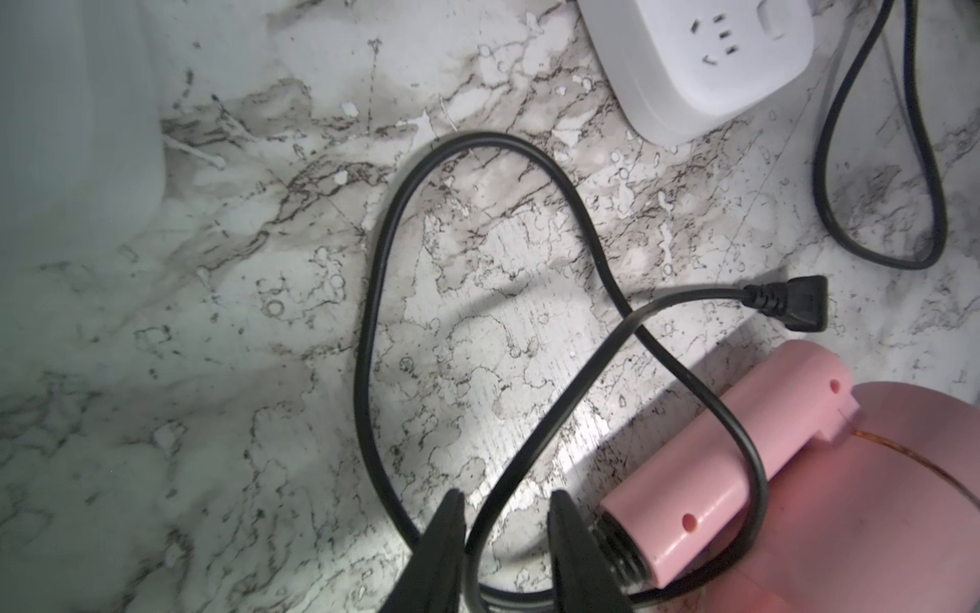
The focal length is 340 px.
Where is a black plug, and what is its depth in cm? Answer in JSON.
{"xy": [794, 301], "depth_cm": 17.2}
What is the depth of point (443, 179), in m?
0.130
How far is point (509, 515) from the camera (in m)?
0.135
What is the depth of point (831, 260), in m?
0.200
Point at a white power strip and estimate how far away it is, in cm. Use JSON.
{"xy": [695, 58], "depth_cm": 13.2}
